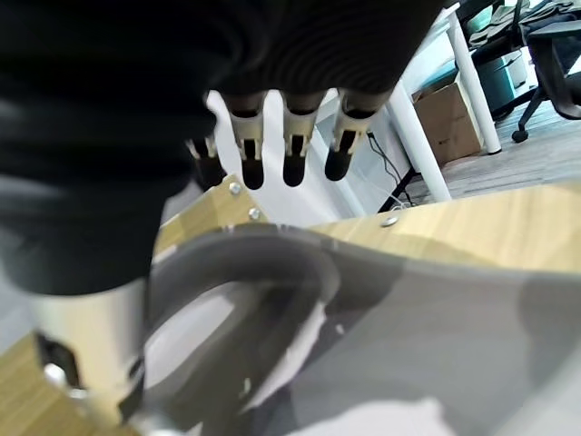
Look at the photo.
Is the camera closer to pixel column 167, row 404 than to pixel column 293, row 258? Return a boolean.
Answer: true
Is the camera closer to pixel column 474, row 305 than to pixel column 375, row 322? Return a boolean.
Answer: true
Is the camera closer to pixel column 474, row 365 than to pixel column 64, row 294? Return a boolean.
Answer: false
Pixel column 375, row 322 and pixel column 344, row 316: distance in cm? A rough figure will do. Answer in a sentence.
Answer: The distance separating pixel column 375, row 322 and pixel column 344, row 316 is roughly 2cm.
